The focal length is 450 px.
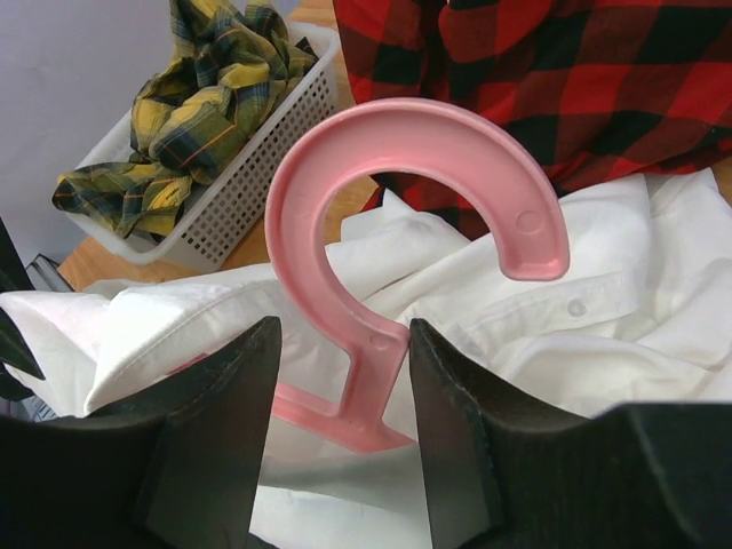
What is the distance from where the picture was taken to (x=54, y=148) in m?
0.660

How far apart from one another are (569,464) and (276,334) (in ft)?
0.364

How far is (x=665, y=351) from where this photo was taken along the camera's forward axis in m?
0.290

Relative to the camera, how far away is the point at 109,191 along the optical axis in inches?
20.48

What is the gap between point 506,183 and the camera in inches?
4.10

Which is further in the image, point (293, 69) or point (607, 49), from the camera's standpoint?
point (293, 69)

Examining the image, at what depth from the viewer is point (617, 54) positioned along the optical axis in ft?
0.994

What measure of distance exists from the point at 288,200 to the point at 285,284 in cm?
2.6

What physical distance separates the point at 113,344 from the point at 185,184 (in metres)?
0.299

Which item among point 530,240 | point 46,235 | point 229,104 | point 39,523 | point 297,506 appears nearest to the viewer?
point 39,523

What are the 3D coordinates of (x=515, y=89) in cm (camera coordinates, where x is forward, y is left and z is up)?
(33.1, -11.4, 13.6)

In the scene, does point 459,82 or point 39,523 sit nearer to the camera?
point 39,523

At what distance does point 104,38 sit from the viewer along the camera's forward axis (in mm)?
650

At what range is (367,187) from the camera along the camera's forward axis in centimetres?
51.9

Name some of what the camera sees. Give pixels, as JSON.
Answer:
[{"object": "pink hanger", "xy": [395, 135]}]

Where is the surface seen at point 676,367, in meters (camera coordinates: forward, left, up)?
(0.283, -0.202, -0.062)

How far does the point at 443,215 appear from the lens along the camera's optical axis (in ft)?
1.349

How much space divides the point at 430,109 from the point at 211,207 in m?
0.410
